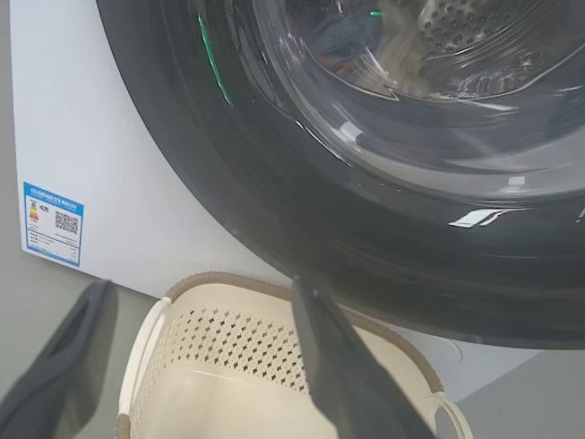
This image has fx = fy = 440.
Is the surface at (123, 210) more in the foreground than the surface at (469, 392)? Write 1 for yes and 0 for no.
1
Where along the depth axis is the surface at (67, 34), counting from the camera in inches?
About 11.7 inches.
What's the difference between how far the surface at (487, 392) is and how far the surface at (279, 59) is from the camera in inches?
About 12.7 inches.
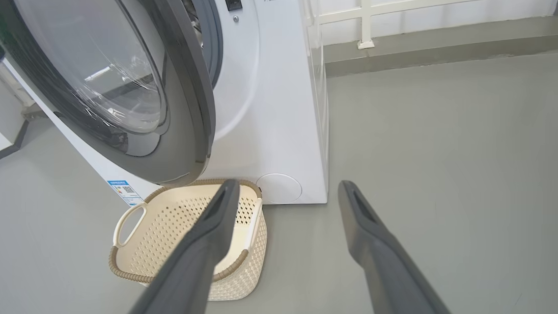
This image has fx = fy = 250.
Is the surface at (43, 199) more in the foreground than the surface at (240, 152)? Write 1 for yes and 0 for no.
0
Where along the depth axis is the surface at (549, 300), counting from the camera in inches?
About 13.9 inches.
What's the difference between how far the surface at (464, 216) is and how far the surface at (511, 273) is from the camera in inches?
About 3.6 inches.
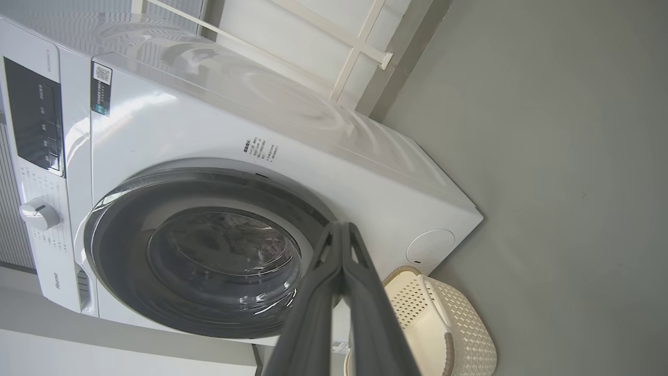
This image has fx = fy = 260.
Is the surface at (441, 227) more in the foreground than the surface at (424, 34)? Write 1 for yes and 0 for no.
1
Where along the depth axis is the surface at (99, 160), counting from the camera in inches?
About 14.0 inches.
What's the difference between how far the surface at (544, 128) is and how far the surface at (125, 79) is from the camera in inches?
About 6.1 inches.
